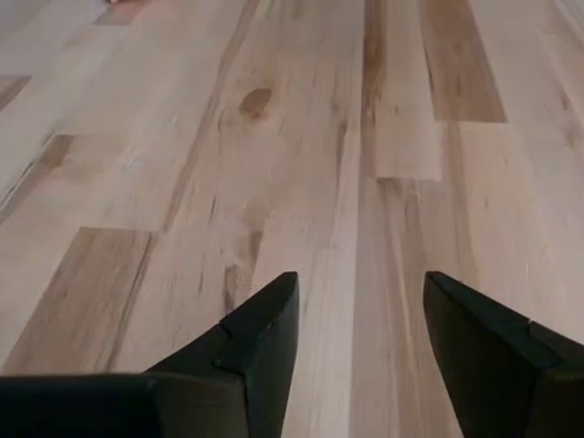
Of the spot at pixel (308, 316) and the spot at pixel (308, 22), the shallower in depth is the spot at pixel (308, 316).
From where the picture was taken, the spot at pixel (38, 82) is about 27.6 cm away.
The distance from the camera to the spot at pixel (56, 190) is 21.5 cm.
